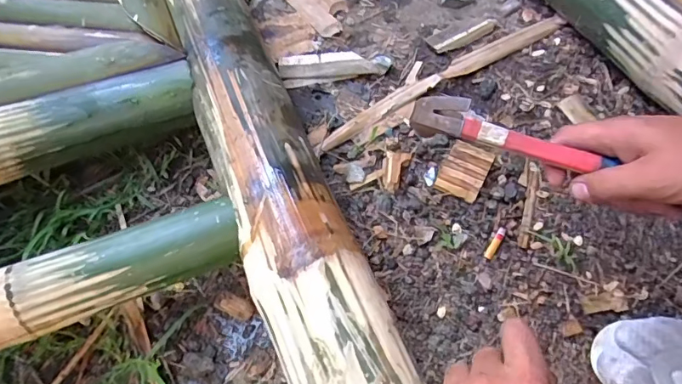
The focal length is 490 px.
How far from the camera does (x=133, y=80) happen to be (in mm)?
499

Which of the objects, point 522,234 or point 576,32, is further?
point 576,32

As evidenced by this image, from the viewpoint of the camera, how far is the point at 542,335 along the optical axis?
505 mm

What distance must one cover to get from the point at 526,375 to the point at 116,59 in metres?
0.477

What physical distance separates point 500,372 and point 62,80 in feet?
1.588

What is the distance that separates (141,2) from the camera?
53.5cm

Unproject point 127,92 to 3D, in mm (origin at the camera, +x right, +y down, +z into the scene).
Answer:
(-218, -102, 496)

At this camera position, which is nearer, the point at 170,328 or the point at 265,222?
the point at 265,222

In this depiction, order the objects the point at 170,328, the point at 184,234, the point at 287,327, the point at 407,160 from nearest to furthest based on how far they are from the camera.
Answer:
the point at 287,327 → the point at 184,234 → the point at 170,328 → the point at 407,160

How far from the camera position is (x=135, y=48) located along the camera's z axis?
1.679 feet

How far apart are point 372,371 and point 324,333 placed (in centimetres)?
4.6

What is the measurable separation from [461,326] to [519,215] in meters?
0.146

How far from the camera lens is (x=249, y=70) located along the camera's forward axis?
0.496 m

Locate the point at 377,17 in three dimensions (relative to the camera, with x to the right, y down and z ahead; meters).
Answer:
(0.052, -0.246, 0.683)

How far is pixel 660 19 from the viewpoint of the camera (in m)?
0.541

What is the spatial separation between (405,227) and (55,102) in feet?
1.273

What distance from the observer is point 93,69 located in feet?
1.640

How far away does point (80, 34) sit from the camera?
0.535m

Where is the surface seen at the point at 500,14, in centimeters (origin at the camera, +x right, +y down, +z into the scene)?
(22.5, -25.1, 68.4)

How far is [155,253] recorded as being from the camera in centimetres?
42.8

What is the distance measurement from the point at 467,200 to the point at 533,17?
1.017 ft

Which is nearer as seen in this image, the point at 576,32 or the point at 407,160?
the point at 407,160

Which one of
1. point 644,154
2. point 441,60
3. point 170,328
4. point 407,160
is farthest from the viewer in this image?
point 441,60
